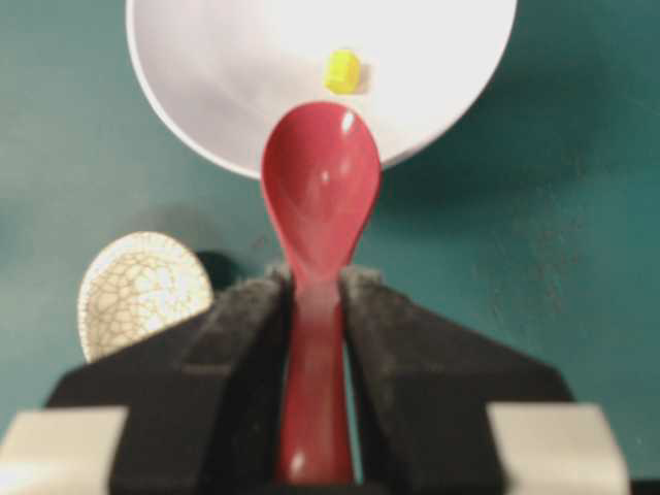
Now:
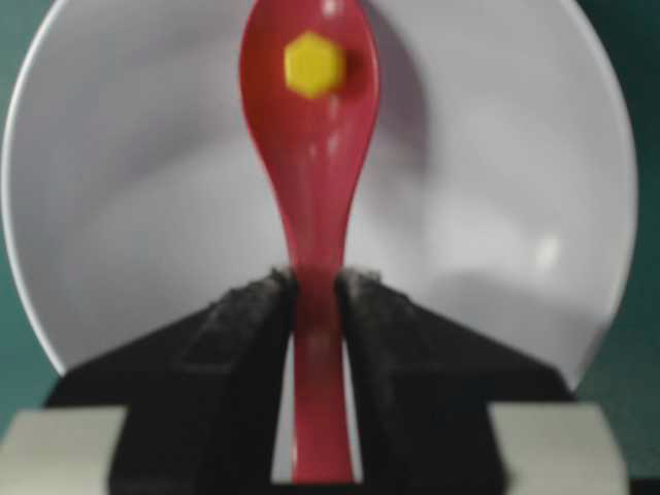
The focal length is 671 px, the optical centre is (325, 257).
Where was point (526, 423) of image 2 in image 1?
on the gripper
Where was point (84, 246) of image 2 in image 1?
[180, 48]
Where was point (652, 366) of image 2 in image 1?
[568, 150]
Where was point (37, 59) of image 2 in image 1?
out of view
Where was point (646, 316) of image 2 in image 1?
[559, 116]
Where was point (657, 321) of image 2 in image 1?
[567, 119]
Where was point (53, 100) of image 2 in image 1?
out of view
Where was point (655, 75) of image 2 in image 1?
out of view
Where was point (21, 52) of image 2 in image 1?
out of view
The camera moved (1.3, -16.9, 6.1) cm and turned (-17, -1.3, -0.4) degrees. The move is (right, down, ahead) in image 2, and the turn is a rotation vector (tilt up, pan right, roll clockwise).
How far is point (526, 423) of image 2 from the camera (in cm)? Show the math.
Same point in image 1: it moves with the camera, so can't triangulate
Depth ~ 7.5 cm
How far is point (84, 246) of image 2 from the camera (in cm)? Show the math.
Same point in image 1: (180, 48)
Lens distortion: small
Corrected for the turn = (180, 48) rotated by (17, 1.3, 0.4) degrees = (177, -200)
Disparity in y = -200 - 246 = -446 px
Pixels from centre = -200 - 257 = -457 px
Depth = (focal length * move down - pixels from centre * move ahead) / disparity = (671 * (-16.9) - (-457) * 6.1) / (-446) = (-11339.9 - (-2787.7)) / (-446) = -8552.2 / (-446) = 19.2 cm
